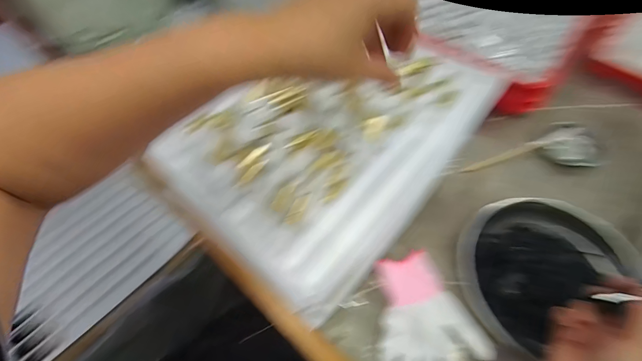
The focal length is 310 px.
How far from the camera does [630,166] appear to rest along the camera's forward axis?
0.472m

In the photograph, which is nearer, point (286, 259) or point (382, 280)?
point (286, 259)

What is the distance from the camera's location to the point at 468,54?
504 millimetres

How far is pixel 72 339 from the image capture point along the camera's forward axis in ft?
1.965

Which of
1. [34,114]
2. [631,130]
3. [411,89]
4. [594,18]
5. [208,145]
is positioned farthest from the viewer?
[594,18]

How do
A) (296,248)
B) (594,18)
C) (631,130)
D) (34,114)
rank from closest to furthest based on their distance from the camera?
1. (34,114)
2. (296,248)
3. (631,130)
4. (594,18)

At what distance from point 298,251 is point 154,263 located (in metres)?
0.468

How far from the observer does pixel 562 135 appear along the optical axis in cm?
46.8

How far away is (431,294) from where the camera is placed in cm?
38.4

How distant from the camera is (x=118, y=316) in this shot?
2.025ft

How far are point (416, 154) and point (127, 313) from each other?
2.088ft

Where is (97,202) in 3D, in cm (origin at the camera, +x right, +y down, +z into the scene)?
(-52.6, 5.2, 72.3)

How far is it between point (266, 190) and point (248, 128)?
0.086 m

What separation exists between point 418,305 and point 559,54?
450 mm

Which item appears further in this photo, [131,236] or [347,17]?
[131,236]

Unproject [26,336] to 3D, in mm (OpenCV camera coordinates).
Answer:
(-575, 305, 601)

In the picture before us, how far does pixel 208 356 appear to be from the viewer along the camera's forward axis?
1.307 feet

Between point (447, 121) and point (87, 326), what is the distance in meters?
0.761

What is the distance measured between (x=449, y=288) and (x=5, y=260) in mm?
412

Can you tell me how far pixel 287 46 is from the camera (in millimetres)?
187

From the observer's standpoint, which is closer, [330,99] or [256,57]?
[256,57]

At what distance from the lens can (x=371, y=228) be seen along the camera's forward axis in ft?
1.169

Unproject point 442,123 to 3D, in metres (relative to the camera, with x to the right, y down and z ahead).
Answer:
(0.168, -0.080, 0.426)
